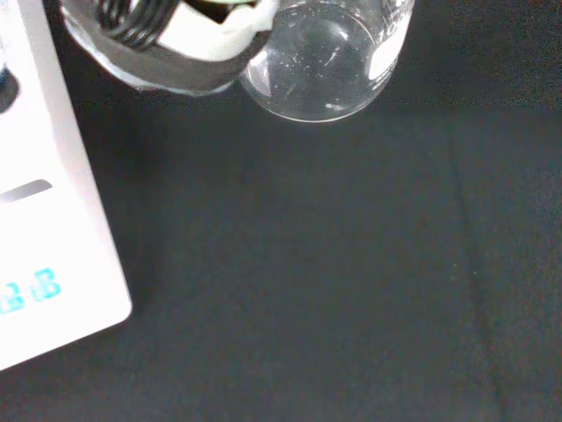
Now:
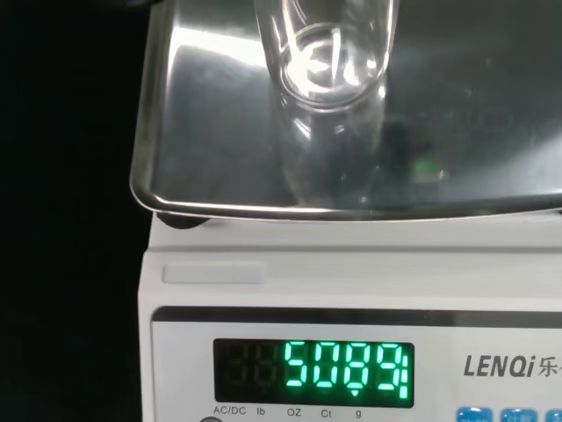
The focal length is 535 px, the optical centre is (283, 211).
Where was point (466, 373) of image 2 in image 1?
out of view
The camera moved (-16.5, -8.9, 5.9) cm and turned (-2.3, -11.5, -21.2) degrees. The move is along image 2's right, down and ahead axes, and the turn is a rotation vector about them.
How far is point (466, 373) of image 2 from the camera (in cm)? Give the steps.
Same point in image 1: out of view, so can't triangulate
Estimated depth: about 19.9 cm
